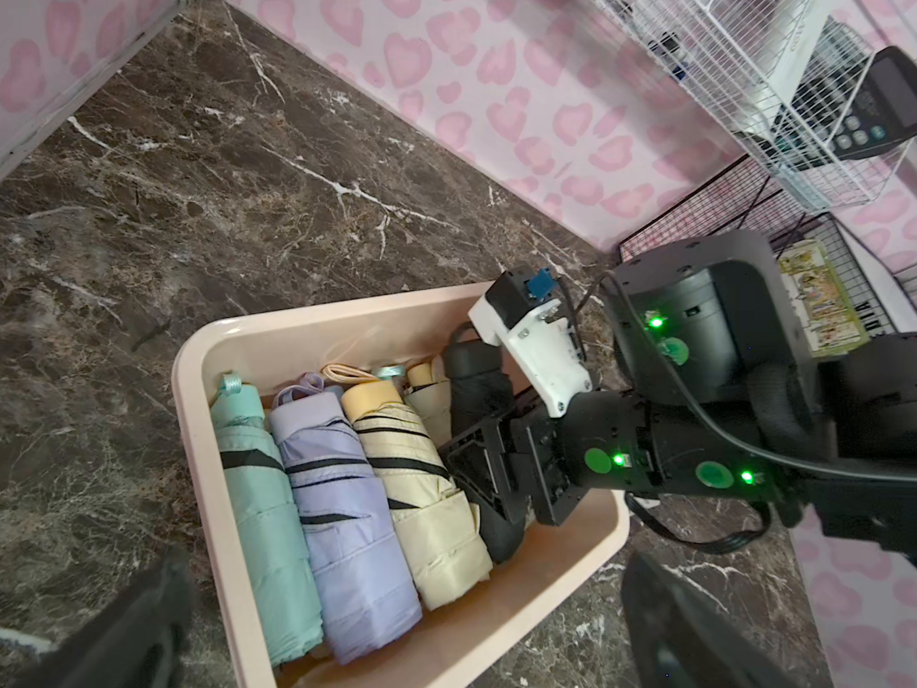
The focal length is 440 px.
> Suppose a robot must pull the pale pink storage box at pixel (190, 410), not push it, so it ends up further off-centre in the image. Which side of the pale pink storage box at pixel (190, 410) should the gripper hold, left or right?
left
> Of the gripper's right or left sides in the wrist camera view, which one lacks the black umbrella at pixel (475, 376)?
left
